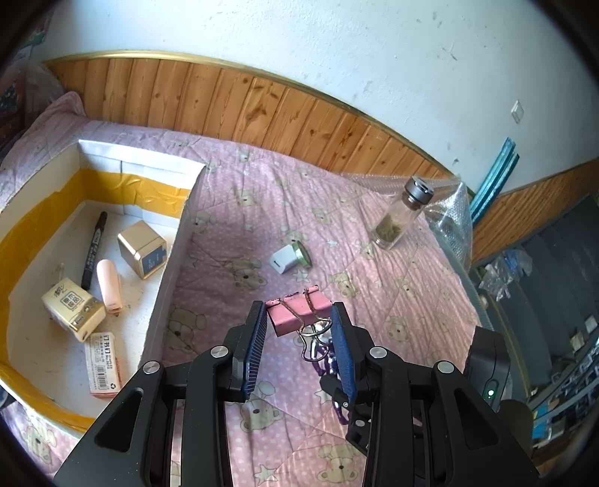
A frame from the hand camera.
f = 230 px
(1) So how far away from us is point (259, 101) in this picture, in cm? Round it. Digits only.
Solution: 53
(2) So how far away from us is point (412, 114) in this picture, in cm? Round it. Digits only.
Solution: 59
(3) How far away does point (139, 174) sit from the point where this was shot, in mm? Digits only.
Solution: 253
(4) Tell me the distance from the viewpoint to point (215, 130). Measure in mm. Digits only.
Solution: 572
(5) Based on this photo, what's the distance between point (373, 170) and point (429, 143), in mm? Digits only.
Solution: 247
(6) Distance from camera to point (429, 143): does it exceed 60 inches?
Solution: no
